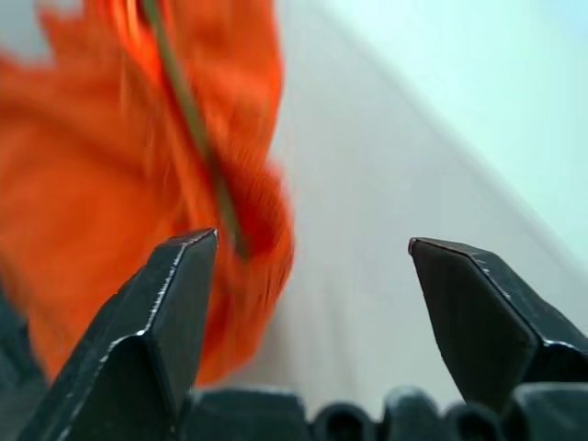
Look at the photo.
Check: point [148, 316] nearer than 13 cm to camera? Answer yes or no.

yes

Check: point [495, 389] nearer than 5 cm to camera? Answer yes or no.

no

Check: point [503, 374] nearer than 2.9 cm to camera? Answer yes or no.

no

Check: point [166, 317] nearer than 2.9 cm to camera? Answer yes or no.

no

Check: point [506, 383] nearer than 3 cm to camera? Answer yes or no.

no

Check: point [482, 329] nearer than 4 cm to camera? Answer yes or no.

no

